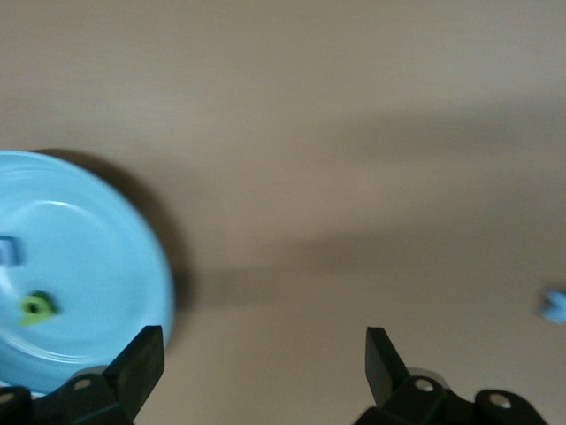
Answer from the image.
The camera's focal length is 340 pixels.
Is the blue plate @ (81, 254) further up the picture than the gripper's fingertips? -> yes
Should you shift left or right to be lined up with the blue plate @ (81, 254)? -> left
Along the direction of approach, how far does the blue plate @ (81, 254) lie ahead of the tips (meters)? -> about 0.102 meters
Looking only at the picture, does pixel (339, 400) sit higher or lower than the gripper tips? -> lower
